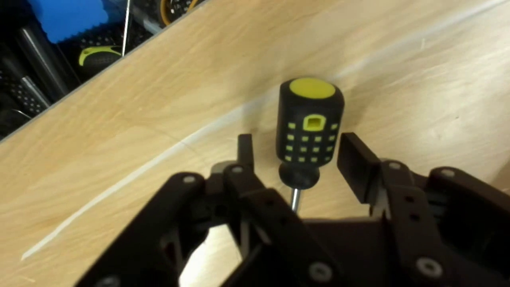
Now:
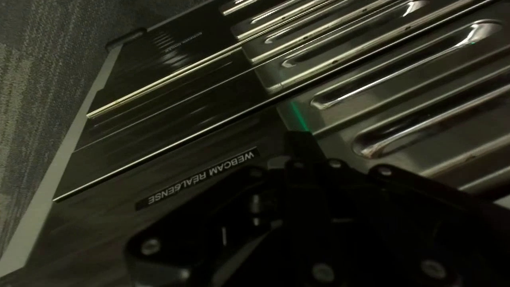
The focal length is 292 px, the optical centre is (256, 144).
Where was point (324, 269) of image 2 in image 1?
on the gripper
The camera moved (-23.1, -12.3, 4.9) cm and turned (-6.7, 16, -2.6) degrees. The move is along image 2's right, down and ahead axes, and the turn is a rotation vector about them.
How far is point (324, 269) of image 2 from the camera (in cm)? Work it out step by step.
In image 1: it moves with the camera, so can't triangulate
Depth by eye ≈ 6.7 cm
